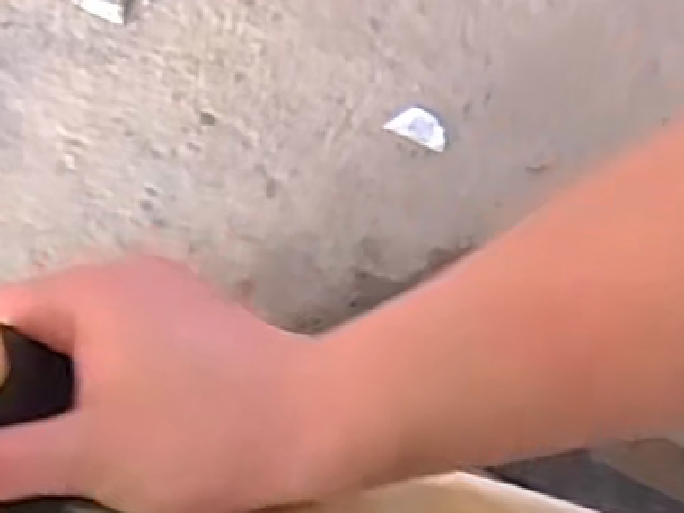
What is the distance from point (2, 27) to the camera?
1.338 metres

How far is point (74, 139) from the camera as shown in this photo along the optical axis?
52.20 inches

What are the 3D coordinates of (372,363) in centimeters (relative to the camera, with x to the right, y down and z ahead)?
(0.9, 3.2, 33.7)

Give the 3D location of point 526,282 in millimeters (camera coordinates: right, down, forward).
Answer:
(53, 7, 328)

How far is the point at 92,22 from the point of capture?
1353 mm

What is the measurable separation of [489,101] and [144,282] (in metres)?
1.033

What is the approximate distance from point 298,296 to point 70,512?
2.980 ft

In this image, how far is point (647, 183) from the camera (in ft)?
1.059

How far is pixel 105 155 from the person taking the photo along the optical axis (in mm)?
1324

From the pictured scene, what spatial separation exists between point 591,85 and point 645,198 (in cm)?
107.4

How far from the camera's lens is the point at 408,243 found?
1290mm

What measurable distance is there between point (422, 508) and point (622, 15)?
1.088 metres

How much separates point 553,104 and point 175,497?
1.075 m

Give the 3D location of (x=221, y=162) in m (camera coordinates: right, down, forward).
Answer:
(-0.142, -0.111, 1.322)

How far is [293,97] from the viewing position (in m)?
1.338

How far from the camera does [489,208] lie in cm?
132.0

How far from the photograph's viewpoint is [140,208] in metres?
1.311

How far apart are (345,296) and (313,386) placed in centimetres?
93.8
